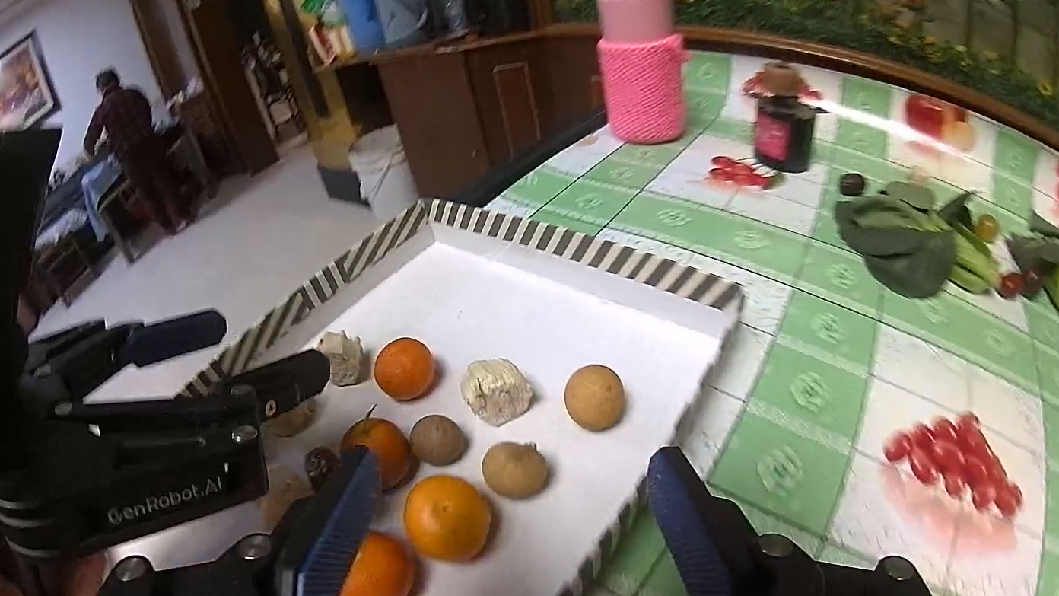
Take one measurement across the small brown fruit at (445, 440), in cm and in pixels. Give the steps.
Physical size ≈ 2.4 cm
Edge pixels: (410, 440), (465, 440)
Apparent size = 465 − 410 = 55 px
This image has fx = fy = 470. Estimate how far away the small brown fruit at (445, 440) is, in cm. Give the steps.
Depth = focal length × physical size / apparent size = 470 × 2.4 / 55 = 20.5 cm
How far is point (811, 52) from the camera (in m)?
0.76
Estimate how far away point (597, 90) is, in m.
1.24
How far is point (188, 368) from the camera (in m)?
1.53
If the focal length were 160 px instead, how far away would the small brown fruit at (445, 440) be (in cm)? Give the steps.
Depth = focal length × physical size / apparent size = 160 × 2.4 / 55 = 7.0 cm
